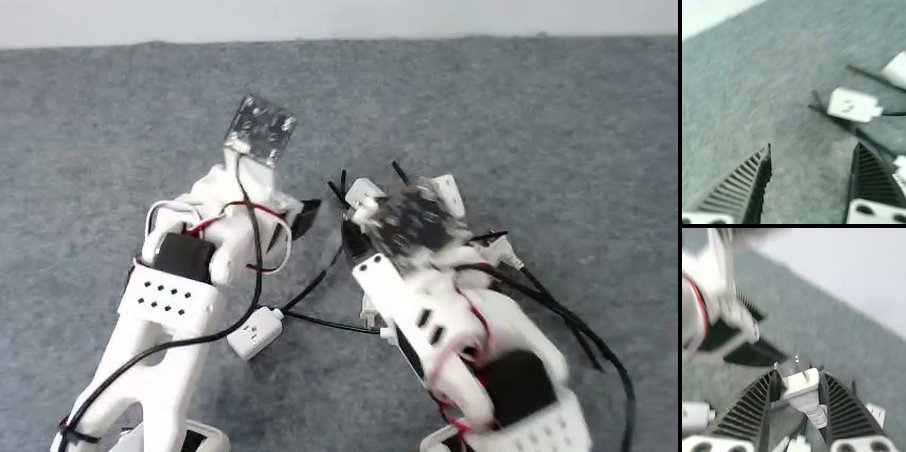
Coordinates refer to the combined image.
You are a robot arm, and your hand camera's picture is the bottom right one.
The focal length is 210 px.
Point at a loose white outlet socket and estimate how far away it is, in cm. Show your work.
Pixel: (685, 415)
Opposite edges: (686, 401), (686, 431)
Span in pixels = 431 − 401 = 30 px
Real span ≈ 3.4 cm
Depth = focal length × real span ÷ span in pixels = 210 × 3.4 ÷ 30 = 23.8 cm
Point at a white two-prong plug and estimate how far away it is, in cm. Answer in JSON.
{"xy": [801, 391], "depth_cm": 11.5}
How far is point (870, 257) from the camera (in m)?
0.420
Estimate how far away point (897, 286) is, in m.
0.425
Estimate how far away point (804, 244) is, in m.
0.480
